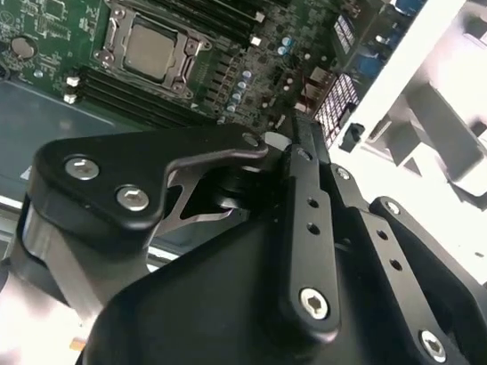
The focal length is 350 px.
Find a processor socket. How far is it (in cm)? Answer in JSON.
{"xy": [152, 50], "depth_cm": 33.1}
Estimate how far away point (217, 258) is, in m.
0.073
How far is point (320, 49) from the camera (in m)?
0.330
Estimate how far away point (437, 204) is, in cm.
45.0
